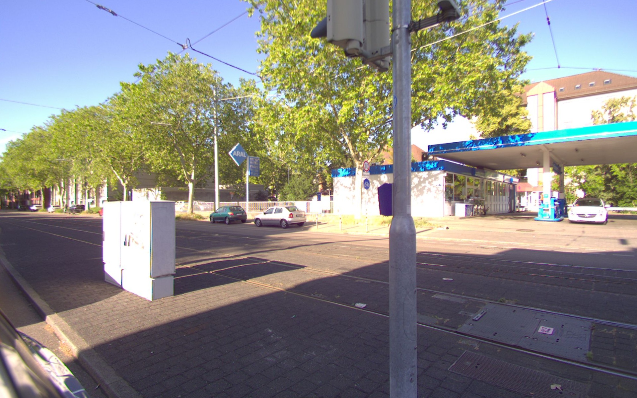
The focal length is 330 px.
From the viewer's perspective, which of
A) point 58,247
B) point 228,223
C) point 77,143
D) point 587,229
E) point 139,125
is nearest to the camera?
point 58,247

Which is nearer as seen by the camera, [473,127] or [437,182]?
[437,182]

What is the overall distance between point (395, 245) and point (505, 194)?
31852 millimetres

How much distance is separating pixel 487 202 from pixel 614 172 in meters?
24.2

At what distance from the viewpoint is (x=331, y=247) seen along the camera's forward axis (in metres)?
10.1

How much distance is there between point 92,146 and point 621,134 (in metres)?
53.6

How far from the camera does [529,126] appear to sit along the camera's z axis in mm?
48277

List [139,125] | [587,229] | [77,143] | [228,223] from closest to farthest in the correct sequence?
[587,229] < [228,223] < [139,125] < [77,143]

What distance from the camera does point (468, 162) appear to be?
28.1 meters

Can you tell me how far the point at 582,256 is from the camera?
28.8ft

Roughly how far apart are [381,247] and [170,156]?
3346 cm

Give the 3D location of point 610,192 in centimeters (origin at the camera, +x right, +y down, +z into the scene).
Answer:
(3755, -64, 4187)

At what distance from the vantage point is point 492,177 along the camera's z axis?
3237 cm

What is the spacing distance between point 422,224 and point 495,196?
1938cm

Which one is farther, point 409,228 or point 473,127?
point 473,127

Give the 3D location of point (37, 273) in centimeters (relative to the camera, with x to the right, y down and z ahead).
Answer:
(-565, 151, 677)

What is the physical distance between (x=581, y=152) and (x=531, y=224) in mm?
8366

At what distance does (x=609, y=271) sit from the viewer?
251 inches

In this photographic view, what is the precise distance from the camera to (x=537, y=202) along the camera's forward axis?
4686 centimetres

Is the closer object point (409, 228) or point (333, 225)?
point (409, 228)

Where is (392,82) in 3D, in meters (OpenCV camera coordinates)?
(0.44, -0.62, 1.82)

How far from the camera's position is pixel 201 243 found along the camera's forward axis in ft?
37.5

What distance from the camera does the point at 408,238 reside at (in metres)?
14.9
